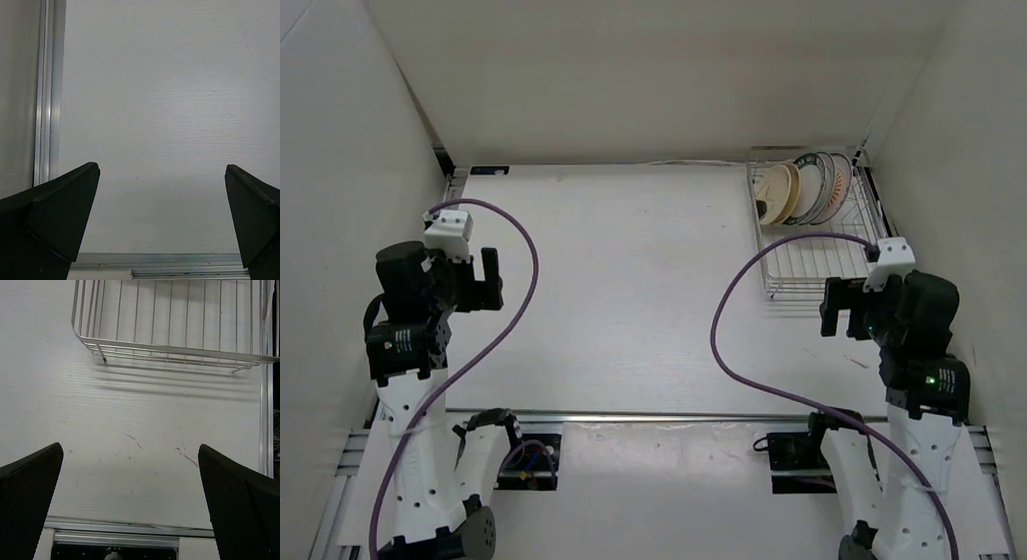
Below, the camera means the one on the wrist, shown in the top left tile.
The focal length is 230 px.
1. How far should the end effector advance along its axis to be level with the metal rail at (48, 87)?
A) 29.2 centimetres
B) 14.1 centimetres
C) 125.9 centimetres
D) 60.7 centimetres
A
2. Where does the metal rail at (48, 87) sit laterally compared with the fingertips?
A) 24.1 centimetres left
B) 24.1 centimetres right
A
